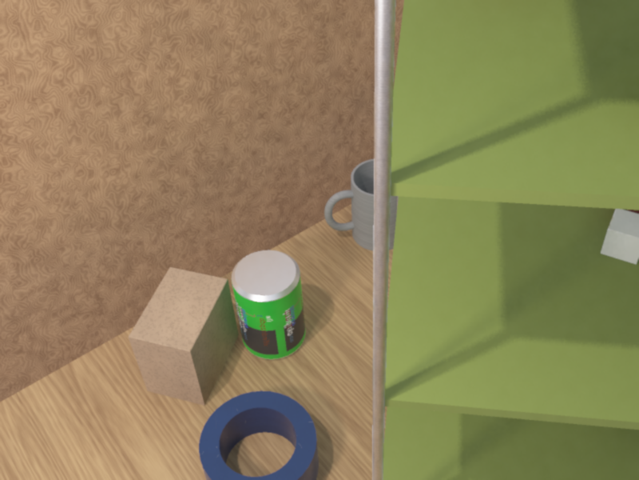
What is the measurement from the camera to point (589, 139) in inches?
17.74

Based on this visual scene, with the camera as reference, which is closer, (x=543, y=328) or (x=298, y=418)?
(x=543, y=328)

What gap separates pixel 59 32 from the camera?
848 mm

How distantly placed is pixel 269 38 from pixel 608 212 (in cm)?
52.1

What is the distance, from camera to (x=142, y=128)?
3.244 ft

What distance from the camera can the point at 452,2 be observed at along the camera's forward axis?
568mm

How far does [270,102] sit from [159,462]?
0.525 m

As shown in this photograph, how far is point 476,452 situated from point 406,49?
44.1cm

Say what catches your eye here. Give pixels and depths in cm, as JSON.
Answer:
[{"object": "can", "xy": [269, 303], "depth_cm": 81.6}, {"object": "box", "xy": [185, 335], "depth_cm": 79.5}]

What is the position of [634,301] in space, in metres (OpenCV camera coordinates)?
(0.258, 0.050, 0.640)

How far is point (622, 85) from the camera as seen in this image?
487 mm

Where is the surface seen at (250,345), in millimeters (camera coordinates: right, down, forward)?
(-78, 119, 881)

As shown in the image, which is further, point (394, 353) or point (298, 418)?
point (298, 418)

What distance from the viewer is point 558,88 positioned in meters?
0.487

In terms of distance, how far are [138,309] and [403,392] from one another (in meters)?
0.672

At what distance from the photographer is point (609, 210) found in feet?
2.347

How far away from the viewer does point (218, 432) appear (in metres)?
0.772

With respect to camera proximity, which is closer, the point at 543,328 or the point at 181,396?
the point at 543,328
